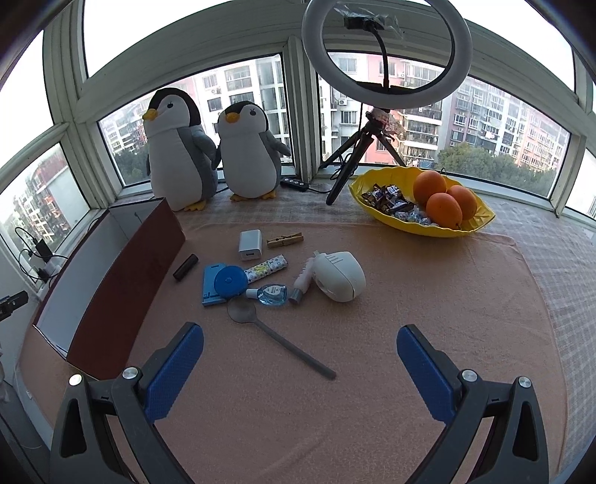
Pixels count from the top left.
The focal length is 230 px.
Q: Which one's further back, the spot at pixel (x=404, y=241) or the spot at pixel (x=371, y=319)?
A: spot at pixel (x=404, y=241)
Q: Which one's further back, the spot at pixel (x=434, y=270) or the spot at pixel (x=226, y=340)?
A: spot at pixel (x=434, y=270)
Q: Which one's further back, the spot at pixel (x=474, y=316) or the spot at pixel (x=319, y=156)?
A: spot at pixel (x=319, y=156)
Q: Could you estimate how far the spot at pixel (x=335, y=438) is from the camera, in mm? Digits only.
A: 185
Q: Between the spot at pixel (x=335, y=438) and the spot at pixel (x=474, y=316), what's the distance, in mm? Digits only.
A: 251
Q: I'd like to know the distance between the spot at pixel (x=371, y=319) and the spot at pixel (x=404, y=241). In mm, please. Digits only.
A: 167
